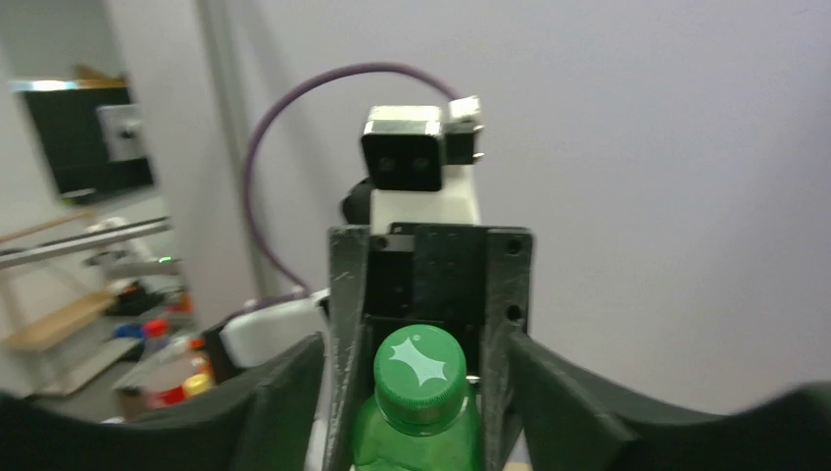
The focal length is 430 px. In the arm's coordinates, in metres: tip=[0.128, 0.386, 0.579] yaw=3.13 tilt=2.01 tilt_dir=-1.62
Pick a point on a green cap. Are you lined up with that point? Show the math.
Green cap: at (419, 357)
Spot straight below the gripper: (416, 345)
Offset right in the image ≈ 0.001 m
Offset up in the image ≈ -0.007 m
Image right, in the arm's axes = (cos(yaw), sin(yaw)) = (cos(3.13), sin(3.13)) = (-1.000, 0.012)
Image up, in the arm's axes = (-sin(yaw), cos(yaw)) = (-0.012, -1.000)
Move = offset right × image right + offset up × image up = 0.001 × (-1.000, 0.012) + (-0.007) × (-0.012, -1.000) = (-0.001, 0.007) m
Goal = tip + move = (0.128, 0.386) + (-0.001, 0.007) = (0.127, 0.393) m
Length of the move = √((-0.001)² + 0.007²) = 0.007 m
Lined up (within 0.02 m)? 0.007 < 0.02, so yes
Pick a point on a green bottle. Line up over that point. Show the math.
Green bottle: at (416, 427)
Spot straight below the gripper: (416, 345)
Offset right in the image ≈ -0.001 m
Offset up in the image ≈ -0.015 m
Image right, in the arm's axes = (cos(yaw), sin(yaw)) = (cos(3.13), sin(3.13)) = (-1.000, 0.012)
Image up, in the arm's axes = (-sin(yaw), cos(yaw)) = (-0.012, -1.000)
Move = offset right × image right + offset up × image up = -0.001 × (-1.000, 0.012) + (-0.015) × (-0.012, -1.000) = (0.001, 0.015) m
Goal = tip + move = (0.128, 0.386) + (0.001, 0.015) = (0.129, 0.401) m
Length of the move = √(0.001² + 0.015²) = 0.015 m
Lined up to begin with (within 0.02 m)? 0.015 < 0.02, so yes
